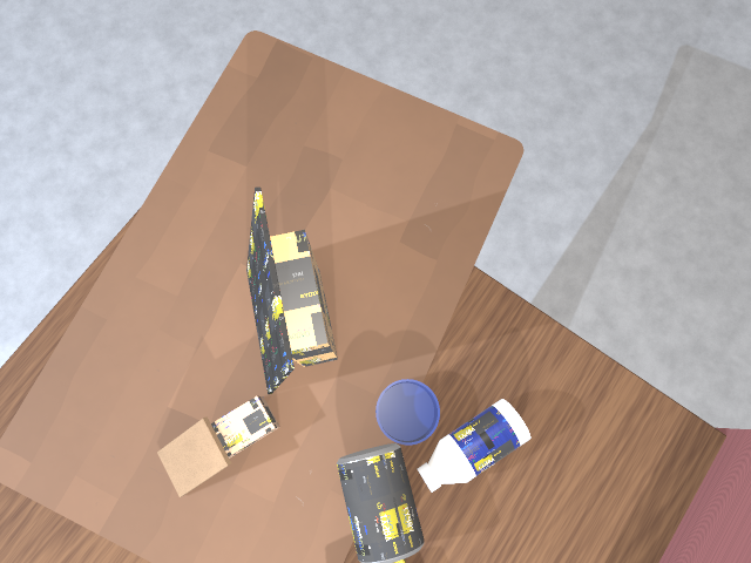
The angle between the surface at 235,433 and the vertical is 90 deg.
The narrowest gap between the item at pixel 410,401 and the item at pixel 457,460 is 1.2 centimeters.
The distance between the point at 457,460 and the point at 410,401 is 9.4 centimeters.
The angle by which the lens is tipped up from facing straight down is 13 deg.
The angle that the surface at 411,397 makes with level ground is 0 deg.
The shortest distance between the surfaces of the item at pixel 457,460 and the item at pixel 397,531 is 1.3 centimeters.
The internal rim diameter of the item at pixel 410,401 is 6.9 centimeters.
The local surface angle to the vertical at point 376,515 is 80 deg.
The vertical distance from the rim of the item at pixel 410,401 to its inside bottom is 2.9 centimeters.
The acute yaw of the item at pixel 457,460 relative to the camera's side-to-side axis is 32 deg.
